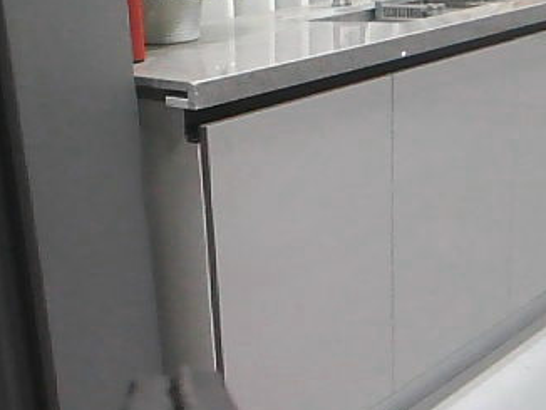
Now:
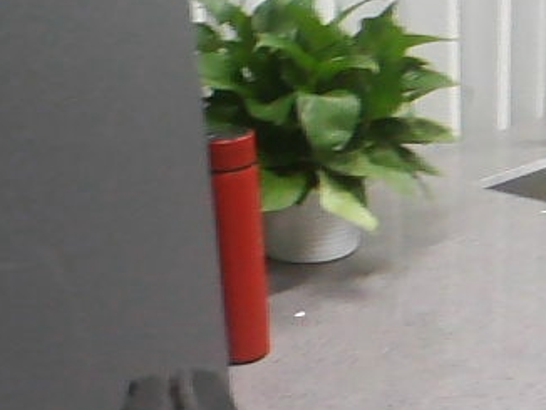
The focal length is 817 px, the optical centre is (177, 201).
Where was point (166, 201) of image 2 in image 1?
out of view
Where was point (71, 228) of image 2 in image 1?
out of view
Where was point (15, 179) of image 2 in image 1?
out of view
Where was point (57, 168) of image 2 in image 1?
out of view
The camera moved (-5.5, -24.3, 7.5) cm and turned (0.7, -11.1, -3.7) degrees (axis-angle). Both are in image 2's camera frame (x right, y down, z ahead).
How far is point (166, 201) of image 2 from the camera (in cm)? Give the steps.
Same point in image 1: out of view, so can't triangulate
Depth by eye ≈ 40.3 cm
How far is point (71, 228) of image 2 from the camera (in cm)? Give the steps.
Same point in image 1: out of view, so can't triangulate
Depth by eye ≈ 36.6 cm
